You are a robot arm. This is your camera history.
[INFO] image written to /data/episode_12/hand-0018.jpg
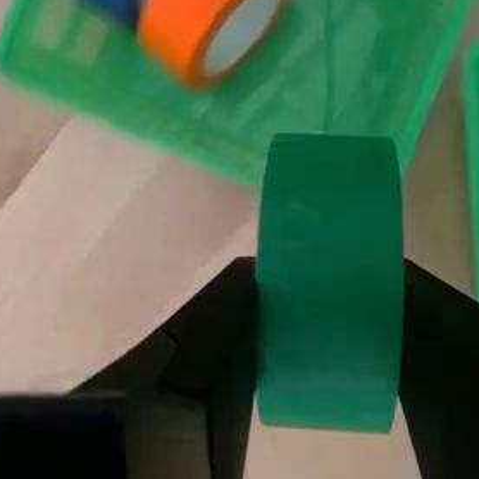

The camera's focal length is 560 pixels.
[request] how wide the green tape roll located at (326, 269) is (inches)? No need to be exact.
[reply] 1
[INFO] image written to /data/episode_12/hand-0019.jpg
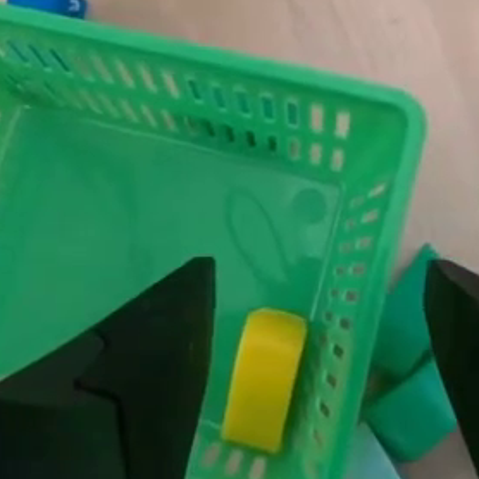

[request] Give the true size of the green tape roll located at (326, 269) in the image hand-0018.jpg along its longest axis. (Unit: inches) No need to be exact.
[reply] 2
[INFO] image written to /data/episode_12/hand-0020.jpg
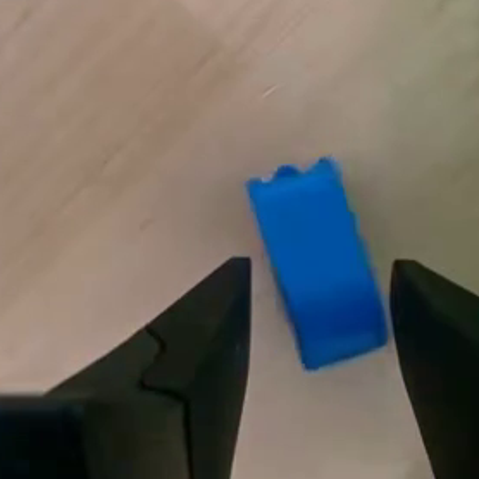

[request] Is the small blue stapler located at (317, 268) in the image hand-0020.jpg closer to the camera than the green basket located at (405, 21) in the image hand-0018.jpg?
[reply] yes
